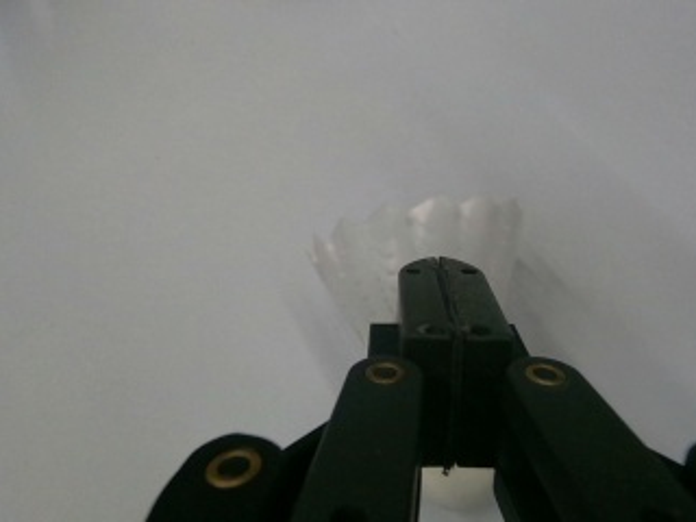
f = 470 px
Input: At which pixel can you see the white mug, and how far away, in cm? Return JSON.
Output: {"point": null, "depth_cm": null}
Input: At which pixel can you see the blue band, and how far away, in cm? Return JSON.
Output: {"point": null, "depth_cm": null}
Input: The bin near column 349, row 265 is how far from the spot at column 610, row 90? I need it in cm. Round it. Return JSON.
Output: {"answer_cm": null}
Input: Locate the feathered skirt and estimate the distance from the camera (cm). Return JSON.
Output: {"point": [364, 253], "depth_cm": 17}
